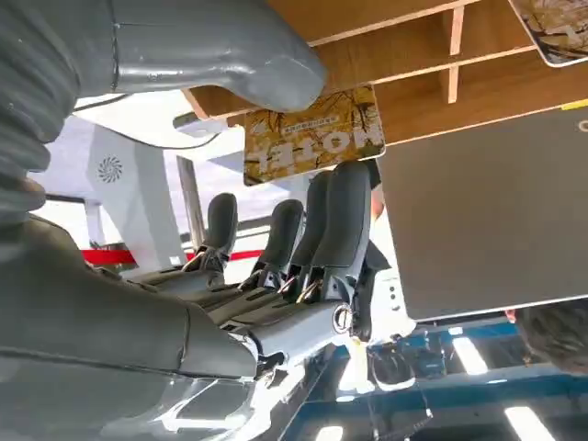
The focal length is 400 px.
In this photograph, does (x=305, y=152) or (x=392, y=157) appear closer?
(x=305, y=152)

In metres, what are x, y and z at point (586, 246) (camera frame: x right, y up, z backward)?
(0.193, -0.017, -0.249)

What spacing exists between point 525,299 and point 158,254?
4.313ft

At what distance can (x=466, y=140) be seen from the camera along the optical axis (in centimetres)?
29.6

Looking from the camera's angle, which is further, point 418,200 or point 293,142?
point 418,200

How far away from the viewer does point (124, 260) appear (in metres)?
1.423

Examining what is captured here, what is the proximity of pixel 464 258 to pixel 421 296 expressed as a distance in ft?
0.131

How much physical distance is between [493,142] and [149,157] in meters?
1.401

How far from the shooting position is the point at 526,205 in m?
0.269

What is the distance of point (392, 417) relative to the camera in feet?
13.607

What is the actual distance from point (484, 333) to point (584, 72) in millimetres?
6412

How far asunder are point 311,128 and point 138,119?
0.359 metres

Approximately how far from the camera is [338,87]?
154mm

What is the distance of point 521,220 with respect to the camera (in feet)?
0.872

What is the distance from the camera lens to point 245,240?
21.275 feet

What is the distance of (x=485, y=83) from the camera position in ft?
0.558

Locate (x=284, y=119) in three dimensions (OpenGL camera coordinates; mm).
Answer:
(-4, 40, -159)

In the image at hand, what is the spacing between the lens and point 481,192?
280 millimetres

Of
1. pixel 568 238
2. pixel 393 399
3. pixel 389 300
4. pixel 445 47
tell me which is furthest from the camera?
pixel 393 399

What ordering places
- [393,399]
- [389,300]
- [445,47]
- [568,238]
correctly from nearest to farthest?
[445,47] → [568,238] → [389,300] → [393,399]

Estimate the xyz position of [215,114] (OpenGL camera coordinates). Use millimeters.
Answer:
(-31, 43, -162)

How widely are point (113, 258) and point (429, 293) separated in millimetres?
1347

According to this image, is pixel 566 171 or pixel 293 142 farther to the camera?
pixel 566 171
